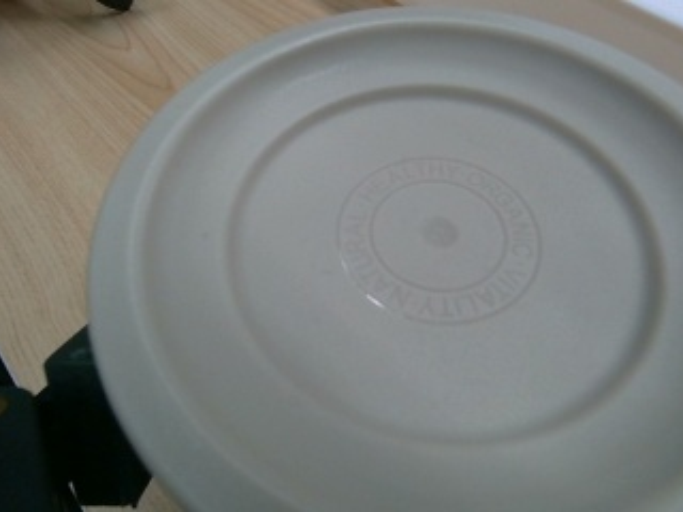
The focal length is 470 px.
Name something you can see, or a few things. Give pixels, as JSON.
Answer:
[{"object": "round container", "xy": [449, 265]}]

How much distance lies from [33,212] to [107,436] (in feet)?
0.445

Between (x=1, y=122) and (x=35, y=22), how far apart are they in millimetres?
75

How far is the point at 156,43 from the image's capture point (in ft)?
0.731

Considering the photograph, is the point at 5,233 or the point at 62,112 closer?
the point at 5,233

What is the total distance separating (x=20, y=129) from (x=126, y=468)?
18.2 centimetres

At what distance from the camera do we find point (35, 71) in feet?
0.708

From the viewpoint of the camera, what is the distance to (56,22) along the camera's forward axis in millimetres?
237

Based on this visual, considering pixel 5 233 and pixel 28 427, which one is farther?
pixel 5 233

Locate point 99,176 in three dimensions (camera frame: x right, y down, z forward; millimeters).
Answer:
(-90, -30, 178)

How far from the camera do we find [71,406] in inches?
2.58

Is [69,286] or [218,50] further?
[218,50]

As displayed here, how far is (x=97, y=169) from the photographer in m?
0.180

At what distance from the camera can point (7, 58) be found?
0.222 m

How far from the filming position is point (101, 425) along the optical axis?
6.6 cm

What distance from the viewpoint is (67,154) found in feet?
0.607

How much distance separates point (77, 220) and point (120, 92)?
0.069 metres

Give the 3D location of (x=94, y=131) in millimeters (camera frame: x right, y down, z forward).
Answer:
(-99, -50, 192)
